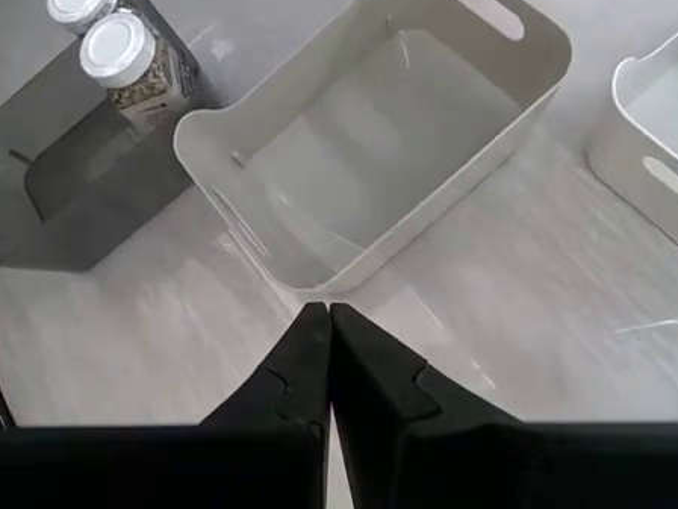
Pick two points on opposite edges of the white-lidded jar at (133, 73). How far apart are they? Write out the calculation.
Physical span ≈ 5.1 cm
Edge pixels: (109, 96), (167, 43)
Apparent span = √((167 - 109)² + (96 - 43)²) = 79 px
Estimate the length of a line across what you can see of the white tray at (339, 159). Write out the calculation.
Physical span ≈ 19.7 cm
Edge pixels: (235, 230), (521, 2)
Apparent span = √((521 - 235)² + (230 - 2)²) = 366 px
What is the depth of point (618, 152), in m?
0.255
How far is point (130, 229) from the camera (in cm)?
37.8
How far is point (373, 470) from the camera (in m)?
0.072
